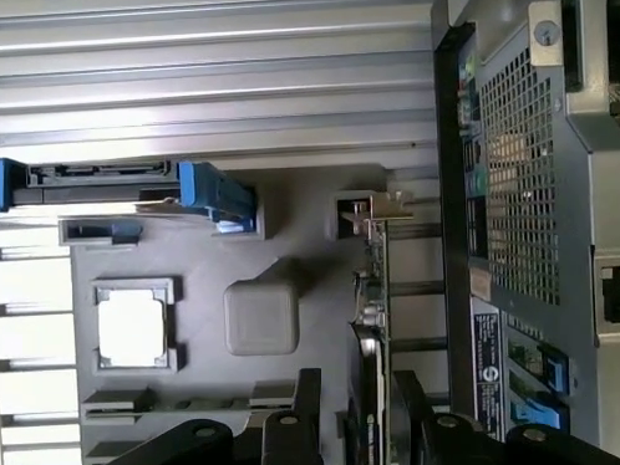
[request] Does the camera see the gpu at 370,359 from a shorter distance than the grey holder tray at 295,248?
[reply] yes
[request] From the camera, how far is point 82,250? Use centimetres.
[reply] 33.8 centimetres
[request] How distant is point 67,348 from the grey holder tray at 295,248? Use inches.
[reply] 6.9 inches
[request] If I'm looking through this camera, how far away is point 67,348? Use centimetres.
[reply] 34.3 centimetres
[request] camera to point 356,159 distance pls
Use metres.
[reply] 0.337 metres
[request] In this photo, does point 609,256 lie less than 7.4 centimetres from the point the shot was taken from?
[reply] no
